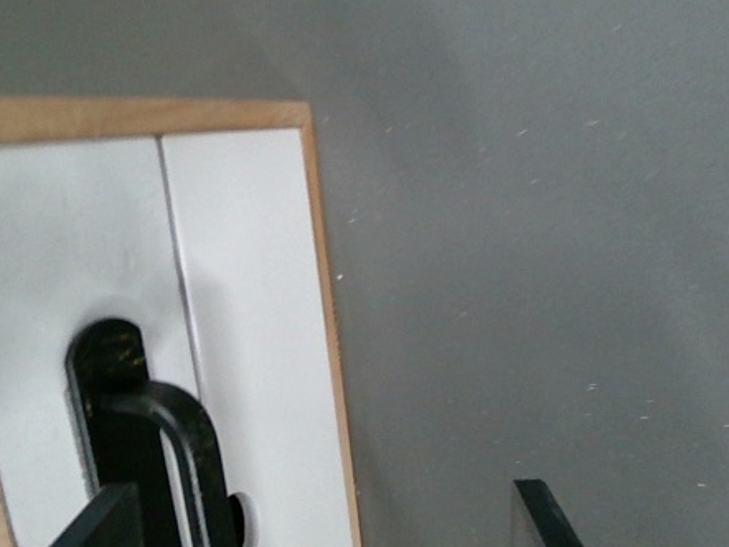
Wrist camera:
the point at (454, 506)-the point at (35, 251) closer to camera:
The point at (35, 251)
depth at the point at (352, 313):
33.8 cm
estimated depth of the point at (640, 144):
26.9 cm
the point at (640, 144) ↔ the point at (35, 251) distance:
23.2 cm
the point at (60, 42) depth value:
37.2 cm
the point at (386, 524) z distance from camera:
35.9 cm
